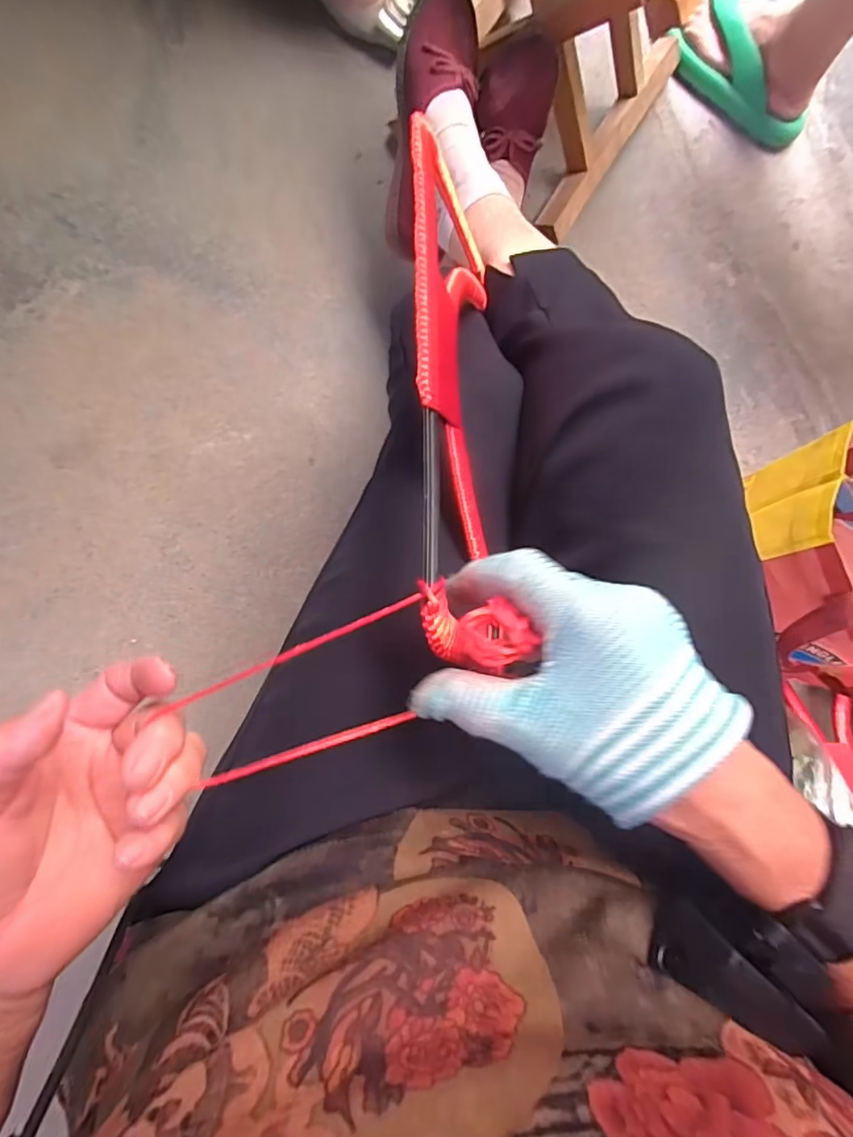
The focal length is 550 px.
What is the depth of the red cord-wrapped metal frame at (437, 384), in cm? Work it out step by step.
Opposite edges: (412, 116), (497, 674)
Real size ≈ 32.3 cm
Size in pixels = √((497 − 412)² + (674 − 116)²) = 564 px
Depth = focal length × real size ÷ size in pixels = 550 × 32.3 ÷ 564 = 31.5 cm
